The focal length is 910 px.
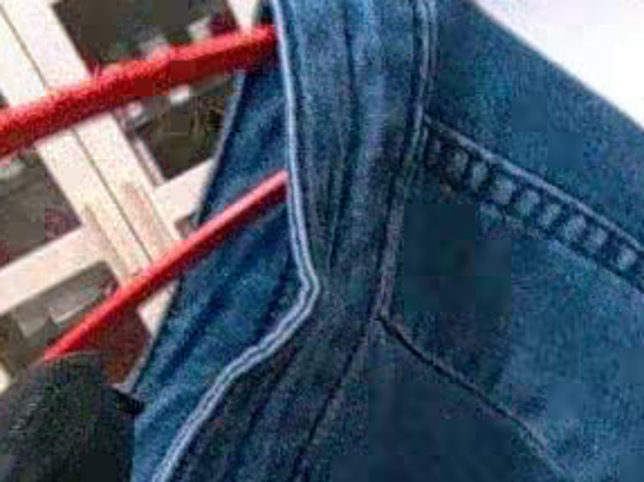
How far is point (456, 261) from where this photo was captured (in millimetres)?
213

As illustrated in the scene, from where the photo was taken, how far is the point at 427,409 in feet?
0.705

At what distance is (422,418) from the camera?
8.44 inches

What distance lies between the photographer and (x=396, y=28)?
194 millimetres

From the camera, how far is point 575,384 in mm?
224

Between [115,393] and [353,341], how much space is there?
100 millimetres

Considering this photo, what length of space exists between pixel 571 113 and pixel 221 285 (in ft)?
0.303

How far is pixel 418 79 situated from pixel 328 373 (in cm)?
6.6

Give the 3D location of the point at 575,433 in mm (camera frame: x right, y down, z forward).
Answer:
(65, 50, 226)

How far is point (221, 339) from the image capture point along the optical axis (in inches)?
7.85

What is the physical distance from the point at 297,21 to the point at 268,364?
0.226ft

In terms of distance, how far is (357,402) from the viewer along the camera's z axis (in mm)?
201

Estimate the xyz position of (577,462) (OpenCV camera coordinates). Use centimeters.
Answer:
(6.6, 5.8, 22.7)

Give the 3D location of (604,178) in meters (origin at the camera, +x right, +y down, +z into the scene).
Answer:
(0.069, -0.015, 0.219)

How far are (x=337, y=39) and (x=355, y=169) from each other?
2.6 cm

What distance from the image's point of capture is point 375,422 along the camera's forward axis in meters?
0.206

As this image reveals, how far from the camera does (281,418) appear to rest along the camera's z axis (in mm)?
184

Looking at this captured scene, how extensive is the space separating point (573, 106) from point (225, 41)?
3.37 inches
